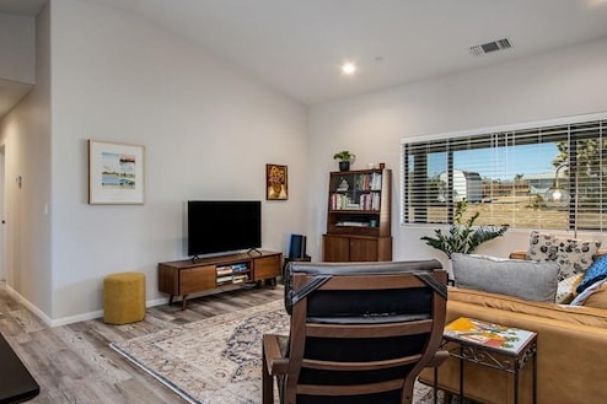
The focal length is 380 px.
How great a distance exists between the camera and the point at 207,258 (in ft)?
15.9

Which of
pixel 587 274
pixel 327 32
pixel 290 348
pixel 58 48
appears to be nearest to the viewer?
pixel 290 348

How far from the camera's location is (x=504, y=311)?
2.07 meters

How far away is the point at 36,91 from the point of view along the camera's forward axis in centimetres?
406

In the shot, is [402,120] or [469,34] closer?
[469,34]

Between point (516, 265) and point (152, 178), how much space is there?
3816 millimetres

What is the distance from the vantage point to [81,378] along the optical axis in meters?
2.61

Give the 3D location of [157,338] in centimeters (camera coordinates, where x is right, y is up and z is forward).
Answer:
(-134, -125, 340)

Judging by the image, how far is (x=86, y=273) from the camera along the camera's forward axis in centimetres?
393

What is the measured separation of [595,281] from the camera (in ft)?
8.91

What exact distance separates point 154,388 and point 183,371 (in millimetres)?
269

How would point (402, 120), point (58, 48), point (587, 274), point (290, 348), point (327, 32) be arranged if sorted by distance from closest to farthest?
point (290, 348)
point (587, 274)
point (58, 48)
point (327, 32)
point (402, 120)

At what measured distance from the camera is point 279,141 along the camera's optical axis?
6.11 m

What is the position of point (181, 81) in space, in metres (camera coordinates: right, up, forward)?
(-1.56, 1.52, 4.77)

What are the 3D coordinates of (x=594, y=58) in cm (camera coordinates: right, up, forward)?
(301, 149, 418)

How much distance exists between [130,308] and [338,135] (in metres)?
4.05

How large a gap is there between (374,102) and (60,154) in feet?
13.9

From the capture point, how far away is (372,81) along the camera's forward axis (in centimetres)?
554

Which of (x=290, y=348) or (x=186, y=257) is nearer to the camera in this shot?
(x=290, y=348)

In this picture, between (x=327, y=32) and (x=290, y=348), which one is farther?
(x=327, y=32)

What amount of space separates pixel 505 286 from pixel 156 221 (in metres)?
3.72

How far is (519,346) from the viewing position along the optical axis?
171 centimetres

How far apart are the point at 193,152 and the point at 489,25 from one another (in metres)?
3.61
